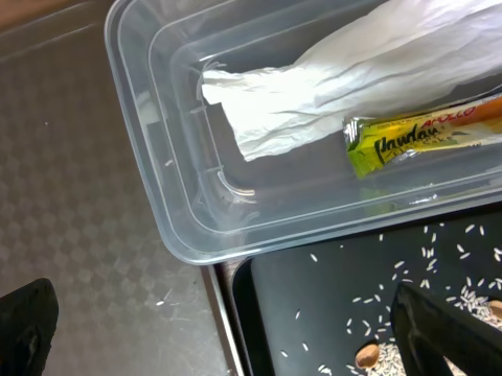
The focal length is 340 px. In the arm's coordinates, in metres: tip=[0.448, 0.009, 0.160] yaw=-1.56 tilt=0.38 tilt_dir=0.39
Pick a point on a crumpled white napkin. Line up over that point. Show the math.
Crumpled white napkin: pixel (360, 73)
Going straight down, the gripper lands at: (240, 251)
Gap right in the picture ~ 0.069 m
Gap up in the picture ~ 0.099 m
Picture right, in the arm's axes = (cos(yaw), sin(yaw)) = (cos(-1.56), sin(-1.56)) = (0.011, -1.000)
Picture up, in the arm's axes = (-sin(yaw), cos(yaw)) = (1.000, 0.011)
Move = gap right * picture right + gap up * picture up = 0.069 * (0.011, -1.000) + 0.099 * (1.000, 0.011) = (0.100, -0.068) m
Target = tip + move = (0.448, 0.009) + (0.100, -0.068) = (0.548, -0.059) m
Distance to move = sqrt(0.100**2 + (-0.068)**2) = 0.121 m
Lined up already (within 0.02 m)? 0.121 >= 0.02, so no
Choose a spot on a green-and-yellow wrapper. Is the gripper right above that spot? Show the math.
Green-and-yellow wrapper: pixel (442, 119)
Going straight down, the gripper lands at: (240, 251)
Gap right in the picture ~ 0.118 m
Gap up in the picture ~ 0.069 m
Picture right, in the arm's axes = (cos(yaw), sin(yaw)) = (cos(-1.56), sin(-1.56)) = (0.011, -1.000)
Picture up, in the arm's axes = (-sin(yaw), cos(yaw)) = (1.000, 0.011)
Move = gap right * picture right + gap up * picture up = 0.118 * (0.011, -1.000) + 0.069 * (1.000, 0.011) = (0.070, -0.117) m
Target = tip + move = (0.448, 0.009) + (0.070, -0.117) = (0.518, -0.108) m
Distance to move = sqrt(0.070**2 + (-0.117)**2) = 0.136 m
Lined up (within 0.02 m)? 0.136 >= 0.02, so no
